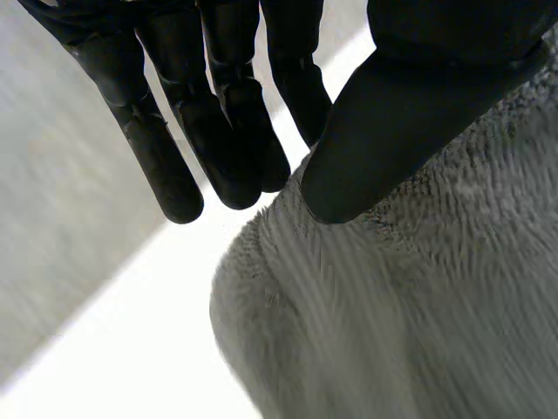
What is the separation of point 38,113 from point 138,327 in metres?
0.349

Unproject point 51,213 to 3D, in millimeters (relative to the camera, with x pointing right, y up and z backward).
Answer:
(-344, -2, -510)

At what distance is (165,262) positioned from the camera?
18.79 inches

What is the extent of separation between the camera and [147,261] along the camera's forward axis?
0.521 m

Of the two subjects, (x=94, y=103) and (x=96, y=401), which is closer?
(x=96, y=401)

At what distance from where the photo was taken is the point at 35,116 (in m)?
0.487

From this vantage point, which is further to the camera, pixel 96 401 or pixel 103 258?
pixel 103 258

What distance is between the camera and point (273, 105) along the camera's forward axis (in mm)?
720

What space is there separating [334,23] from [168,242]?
636mm

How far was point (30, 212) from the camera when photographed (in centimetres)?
49.5

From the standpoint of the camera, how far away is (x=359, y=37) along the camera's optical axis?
0.804m

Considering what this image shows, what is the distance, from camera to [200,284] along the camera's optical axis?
1.230ft

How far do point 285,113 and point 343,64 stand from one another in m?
0.163

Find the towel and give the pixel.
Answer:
(392, 332)

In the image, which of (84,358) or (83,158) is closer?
(84,358)

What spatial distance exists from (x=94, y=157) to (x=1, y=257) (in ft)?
0.623

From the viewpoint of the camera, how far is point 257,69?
2.263ft

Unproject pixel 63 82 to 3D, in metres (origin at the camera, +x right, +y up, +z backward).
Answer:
(-0.321, 0.193, -0.503)
